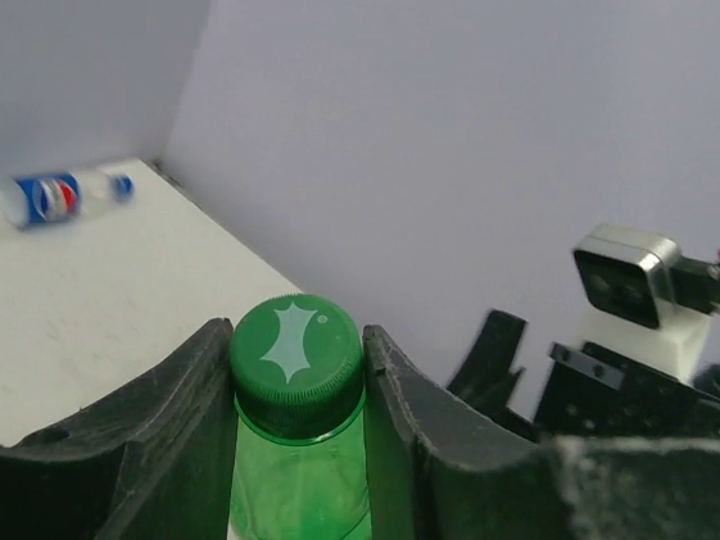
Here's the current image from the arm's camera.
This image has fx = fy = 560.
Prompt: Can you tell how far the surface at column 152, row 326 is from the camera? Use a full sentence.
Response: Relative to the camera, the surface at column 152, row 326 sits at a depth of 0.633 m.

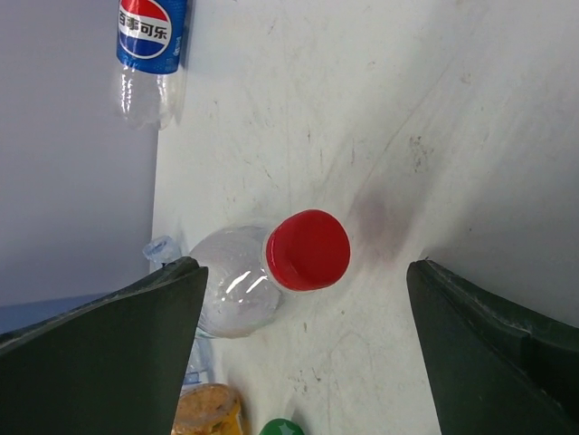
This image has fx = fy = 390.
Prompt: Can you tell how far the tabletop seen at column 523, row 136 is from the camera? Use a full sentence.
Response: Relative to the camera, the tabletop seen at column 523, row 136 sits at a depth of 0.109 m.

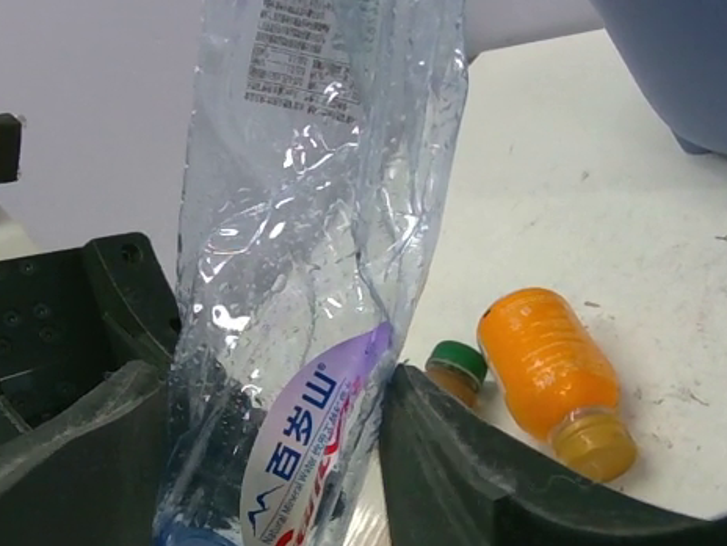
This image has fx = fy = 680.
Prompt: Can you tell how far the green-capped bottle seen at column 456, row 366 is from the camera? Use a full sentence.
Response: Relative to the camera, the green-capped bottle seen at column 456, row 366 sits at a depth of 0.467 m.

